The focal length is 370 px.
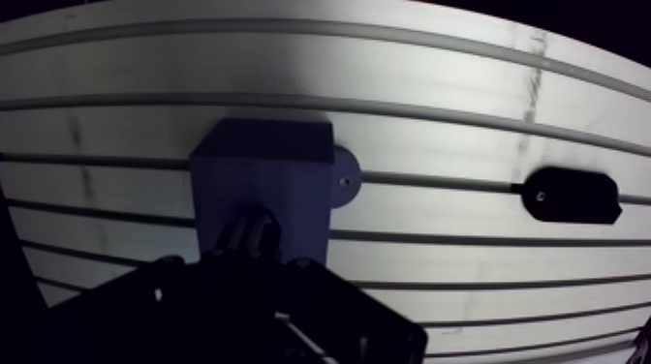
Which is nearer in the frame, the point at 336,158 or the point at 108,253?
the point at 336,158

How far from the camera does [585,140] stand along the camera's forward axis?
0.25 m

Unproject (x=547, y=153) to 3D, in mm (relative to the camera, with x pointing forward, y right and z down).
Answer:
(248, 175, -30)

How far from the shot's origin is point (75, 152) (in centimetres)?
25.4

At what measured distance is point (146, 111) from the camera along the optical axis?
240 mm

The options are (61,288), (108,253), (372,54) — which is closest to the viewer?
(372,54)

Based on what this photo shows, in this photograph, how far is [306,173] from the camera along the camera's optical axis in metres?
0.18

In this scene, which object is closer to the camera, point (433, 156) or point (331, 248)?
point (433, 156)

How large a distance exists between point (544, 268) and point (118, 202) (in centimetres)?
38.5

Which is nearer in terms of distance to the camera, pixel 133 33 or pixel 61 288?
pixel 133 33

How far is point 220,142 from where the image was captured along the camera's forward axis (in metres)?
0.20

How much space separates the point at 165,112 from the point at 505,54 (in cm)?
24.1

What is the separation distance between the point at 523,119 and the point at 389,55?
109mm

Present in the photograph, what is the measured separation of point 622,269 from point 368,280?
29.4 cm

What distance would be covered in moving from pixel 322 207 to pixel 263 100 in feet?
0.31

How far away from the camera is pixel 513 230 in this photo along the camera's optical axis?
28.1 centimetres

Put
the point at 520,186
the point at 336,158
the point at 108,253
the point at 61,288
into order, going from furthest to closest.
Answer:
the point at 61,288 → the point at 108,253 → the point at 520,186 → the point at 336,158

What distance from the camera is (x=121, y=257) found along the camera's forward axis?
11.86 inches

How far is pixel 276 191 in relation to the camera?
0.19 meters

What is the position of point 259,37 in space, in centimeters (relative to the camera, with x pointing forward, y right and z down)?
(21.8, -3.9, -9.8)

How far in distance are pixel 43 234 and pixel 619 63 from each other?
0.54 meters

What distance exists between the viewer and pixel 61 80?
227 millimetres

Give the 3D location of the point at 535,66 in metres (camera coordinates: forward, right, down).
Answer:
(0.221, 0.151, -0.089)
